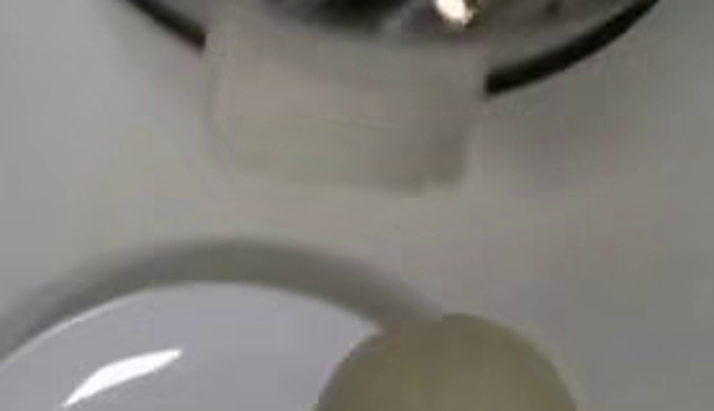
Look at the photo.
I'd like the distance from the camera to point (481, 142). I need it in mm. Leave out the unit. 496
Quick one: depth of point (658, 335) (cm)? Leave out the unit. 49.5
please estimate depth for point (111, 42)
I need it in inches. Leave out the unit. 18.9
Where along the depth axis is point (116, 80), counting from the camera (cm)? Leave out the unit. 47.7
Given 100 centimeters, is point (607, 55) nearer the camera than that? Yes.
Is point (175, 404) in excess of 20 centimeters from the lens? Yes.
